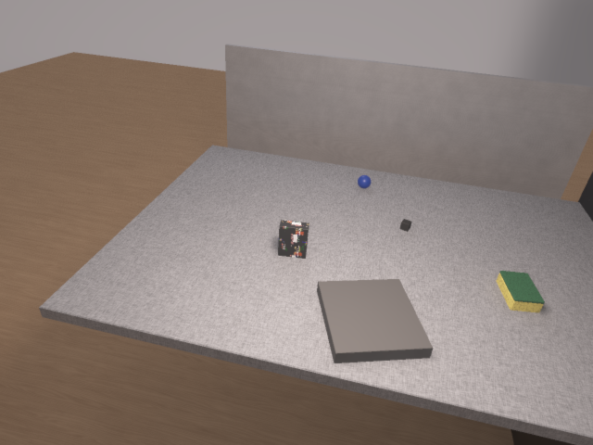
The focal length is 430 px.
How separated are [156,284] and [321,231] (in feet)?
1.45

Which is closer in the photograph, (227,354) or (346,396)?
(227,354)

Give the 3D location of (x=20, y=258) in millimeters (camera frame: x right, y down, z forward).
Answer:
(-1431, 185, 2227)

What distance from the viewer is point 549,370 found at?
31.37 inches

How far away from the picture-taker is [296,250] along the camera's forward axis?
1.02m

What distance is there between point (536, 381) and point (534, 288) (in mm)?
238

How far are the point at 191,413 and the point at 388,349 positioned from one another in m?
1.06

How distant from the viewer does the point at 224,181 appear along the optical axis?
1343mm

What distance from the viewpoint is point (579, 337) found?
0.87 metres

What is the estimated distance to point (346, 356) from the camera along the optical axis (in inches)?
30.31

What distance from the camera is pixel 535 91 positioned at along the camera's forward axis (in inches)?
55.28

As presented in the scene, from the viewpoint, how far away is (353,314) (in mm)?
845

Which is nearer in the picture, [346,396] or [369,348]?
[369,348]

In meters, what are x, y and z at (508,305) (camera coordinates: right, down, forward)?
(0.462, 0.181, 0.936)

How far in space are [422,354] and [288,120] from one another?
43.22 inches

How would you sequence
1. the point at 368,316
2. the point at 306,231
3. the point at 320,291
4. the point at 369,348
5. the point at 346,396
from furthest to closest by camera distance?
1. the point at 346,396
2. the point at 306,231
3. the point at 320,291
4. the point at 368,316
5. the point at 369,348

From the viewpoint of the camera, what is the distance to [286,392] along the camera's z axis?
1658 mm

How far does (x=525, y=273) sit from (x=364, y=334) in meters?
0.45

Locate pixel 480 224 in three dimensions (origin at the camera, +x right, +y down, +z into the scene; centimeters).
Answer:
(52.3, 0.7, 122.1)

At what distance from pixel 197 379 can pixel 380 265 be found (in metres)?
1.01

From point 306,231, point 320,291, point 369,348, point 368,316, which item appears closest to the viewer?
point 369,348

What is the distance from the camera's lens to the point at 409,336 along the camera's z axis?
0.81 meters

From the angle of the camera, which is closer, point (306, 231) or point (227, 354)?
point (227, 354)
